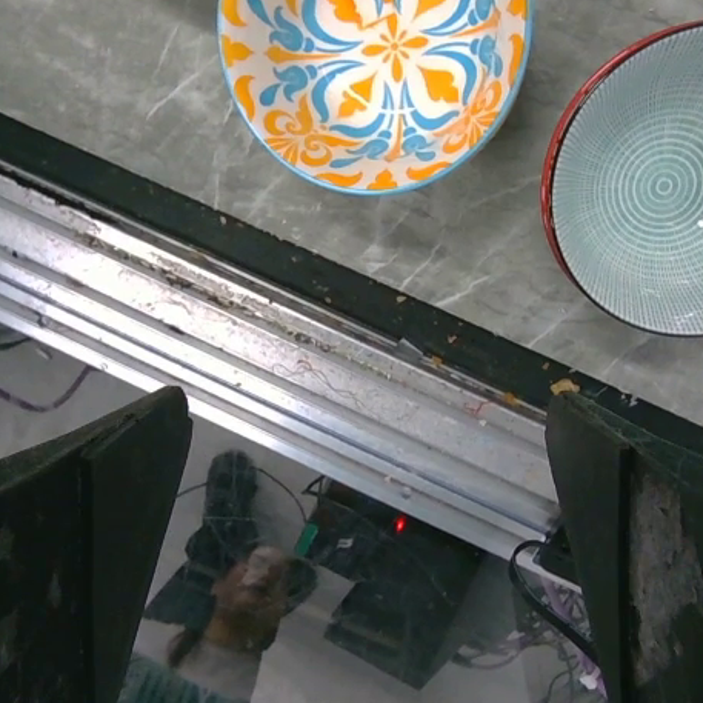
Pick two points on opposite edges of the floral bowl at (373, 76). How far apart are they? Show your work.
Real size ≈ 11.5 cm
Opposite edges: (228, 79), (520, 79)
Size in the image = 520 - 228 = 292 px
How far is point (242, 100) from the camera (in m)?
0.242
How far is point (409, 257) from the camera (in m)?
0.318
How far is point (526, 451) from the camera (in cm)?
34.3
